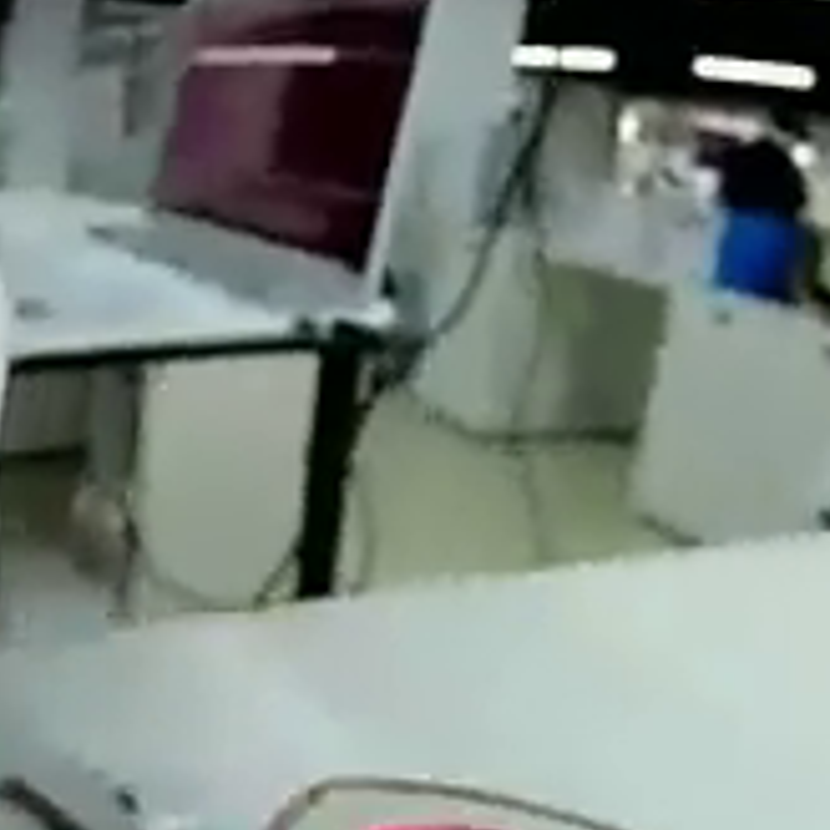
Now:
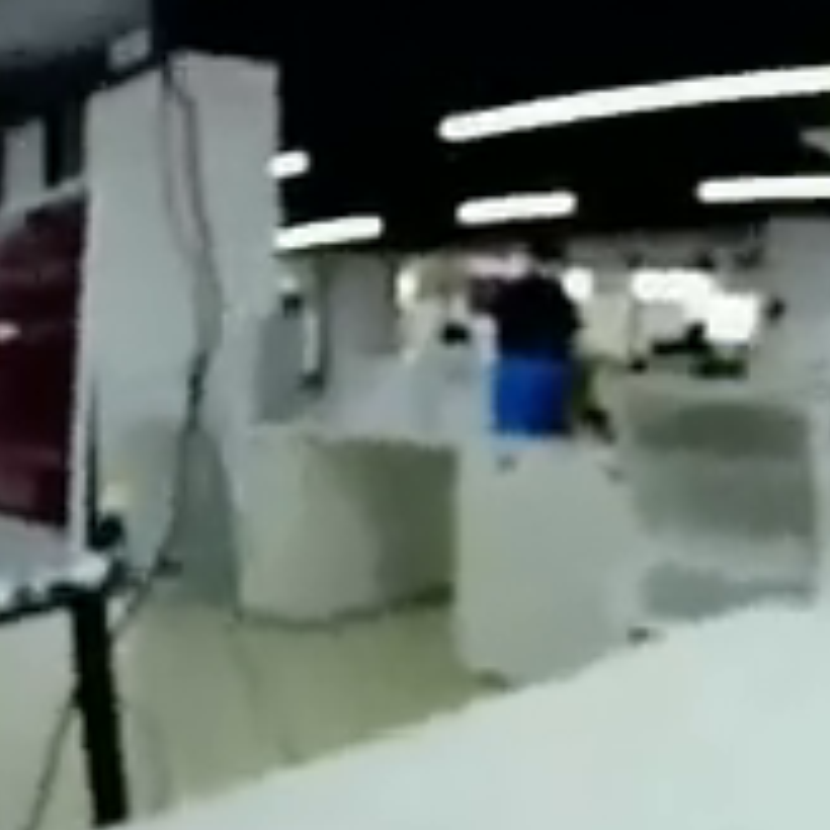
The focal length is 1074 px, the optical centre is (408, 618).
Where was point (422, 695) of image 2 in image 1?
[601, 531]
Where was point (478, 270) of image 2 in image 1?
[705, 125]
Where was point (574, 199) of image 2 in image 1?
[814, 77]
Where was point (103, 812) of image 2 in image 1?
[308, 581]
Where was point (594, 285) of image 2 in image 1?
[818, 165]
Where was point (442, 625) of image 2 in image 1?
[624, 465]
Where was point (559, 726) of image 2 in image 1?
[815, 587]
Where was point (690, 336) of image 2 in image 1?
out of view
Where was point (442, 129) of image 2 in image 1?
out of view
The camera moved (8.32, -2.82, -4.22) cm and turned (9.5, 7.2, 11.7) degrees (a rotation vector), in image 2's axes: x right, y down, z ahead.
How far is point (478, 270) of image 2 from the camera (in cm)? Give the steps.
In image 1: (705, 125)
Lens distortion: too large to triangulate
Depth by eye ≈ 483.3 cm
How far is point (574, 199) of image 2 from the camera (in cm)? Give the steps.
In image 1: (814, 77)
Lens distortion: too large to triangulate
Depth by eye ≈ 505.1 cm
